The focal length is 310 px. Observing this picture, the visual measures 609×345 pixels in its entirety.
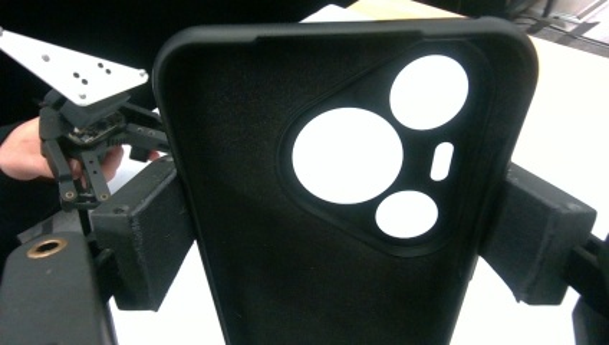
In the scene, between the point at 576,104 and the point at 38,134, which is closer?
the point at 38,134

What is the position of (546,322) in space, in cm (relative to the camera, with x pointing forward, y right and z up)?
(21.1, 16.5, -10.2)

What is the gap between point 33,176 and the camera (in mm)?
276

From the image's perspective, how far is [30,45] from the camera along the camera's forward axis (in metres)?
0.219

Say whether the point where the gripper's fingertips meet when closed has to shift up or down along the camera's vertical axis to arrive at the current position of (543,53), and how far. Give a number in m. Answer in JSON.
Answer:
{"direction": "up", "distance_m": 0.156}

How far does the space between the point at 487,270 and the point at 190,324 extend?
0.825ft

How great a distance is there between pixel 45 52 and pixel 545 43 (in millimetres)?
536

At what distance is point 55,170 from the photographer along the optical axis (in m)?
0.238

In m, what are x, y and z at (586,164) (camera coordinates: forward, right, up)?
(0.271, 0.247, 0.007)

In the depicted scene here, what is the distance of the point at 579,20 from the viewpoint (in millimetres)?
1338

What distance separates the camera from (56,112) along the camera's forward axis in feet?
0.810

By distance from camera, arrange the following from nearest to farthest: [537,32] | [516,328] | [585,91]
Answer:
[516,328], [585,91], [537,32]

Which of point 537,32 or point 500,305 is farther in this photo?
point 537,32

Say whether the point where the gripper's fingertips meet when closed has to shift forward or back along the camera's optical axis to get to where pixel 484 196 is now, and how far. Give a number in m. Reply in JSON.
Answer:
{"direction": "back", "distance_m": 0.036}

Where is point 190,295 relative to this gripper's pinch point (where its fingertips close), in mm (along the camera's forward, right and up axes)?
(178, -115, -109)

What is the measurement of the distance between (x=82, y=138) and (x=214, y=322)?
0.190m

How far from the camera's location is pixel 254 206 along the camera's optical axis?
0.255ft

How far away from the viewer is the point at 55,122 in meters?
0.245

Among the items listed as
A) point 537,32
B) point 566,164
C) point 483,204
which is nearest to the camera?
point 483,204

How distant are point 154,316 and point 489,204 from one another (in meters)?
0.307

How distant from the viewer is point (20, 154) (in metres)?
0.258

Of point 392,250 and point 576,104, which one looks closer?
point 392,250

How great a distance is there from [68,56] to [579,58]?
528mm

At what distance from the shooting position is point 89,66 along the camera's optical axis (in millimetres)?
235

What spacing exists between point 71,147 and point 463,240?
291 millimetres

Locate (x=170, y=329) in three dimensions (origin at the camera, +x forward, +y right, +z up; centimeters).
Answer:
(27.5, -11.9, -14.0)

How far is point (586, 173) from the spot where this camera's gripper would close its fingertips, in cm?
28.0
